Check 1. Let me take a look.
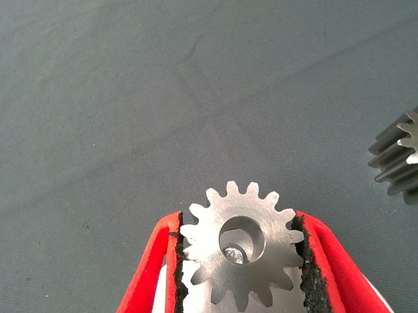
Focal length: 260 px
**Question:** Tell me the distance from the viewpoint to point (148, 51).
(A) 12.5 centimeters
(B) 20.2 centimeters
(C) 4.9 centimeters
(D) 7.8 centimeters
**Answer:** B

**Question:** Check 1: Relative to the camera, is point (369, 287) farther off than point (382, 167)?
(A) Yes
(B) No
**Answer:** B

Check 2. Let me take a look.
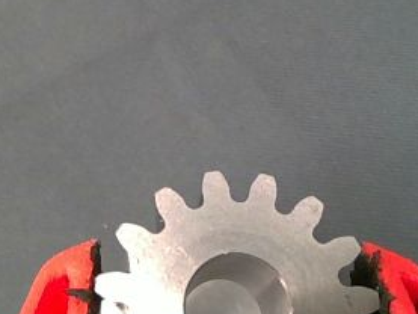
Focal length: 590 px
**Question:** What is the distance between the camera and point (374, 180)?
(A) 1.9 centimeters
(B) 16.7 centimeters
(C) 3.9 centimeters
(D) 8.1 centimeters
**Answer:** B

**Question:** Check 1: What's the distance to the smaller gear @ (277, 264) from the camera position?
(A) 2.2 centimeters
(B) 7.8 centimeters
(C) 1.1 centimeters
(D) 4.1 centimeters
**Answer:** B

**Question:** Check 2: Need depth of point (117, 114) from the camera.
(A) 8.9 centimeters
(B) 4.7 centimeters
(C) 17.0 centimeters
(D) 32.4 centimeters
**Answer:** C

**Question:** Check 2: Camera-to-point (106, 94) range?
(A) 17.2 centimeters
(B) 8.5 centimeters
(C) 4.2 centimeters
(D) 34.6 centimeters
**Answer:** A

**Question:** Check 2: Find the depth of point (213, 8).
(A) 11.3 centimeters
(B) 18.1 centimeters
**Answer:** B

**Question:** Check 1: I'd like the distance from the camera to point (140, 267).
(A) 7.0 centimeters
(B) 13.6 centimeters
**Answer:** A

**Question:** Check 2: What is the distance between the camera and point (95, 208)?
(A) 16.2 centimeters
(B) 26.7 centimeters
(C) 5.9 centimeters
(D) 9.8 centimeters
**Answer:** A

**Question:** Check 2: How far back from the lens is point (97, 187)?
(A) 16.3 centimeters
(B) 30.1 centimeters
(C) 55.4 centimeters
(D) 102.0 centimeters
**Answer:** A

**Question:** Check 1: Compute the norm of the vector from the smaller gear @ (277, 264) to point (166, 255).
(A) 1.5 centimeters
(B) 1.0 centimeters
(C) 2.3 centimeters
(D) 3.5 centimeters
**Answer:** D

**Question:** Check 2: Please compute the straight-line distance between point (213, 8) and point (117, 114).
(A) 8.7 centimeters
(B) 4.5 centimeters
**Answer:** B

